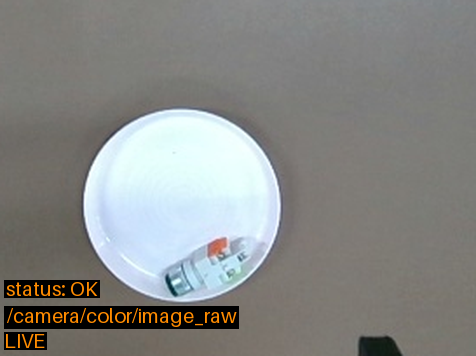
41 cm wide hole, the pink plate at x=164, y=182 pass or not yes
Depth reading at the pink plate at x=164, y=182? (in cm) approximately 64.4 cm
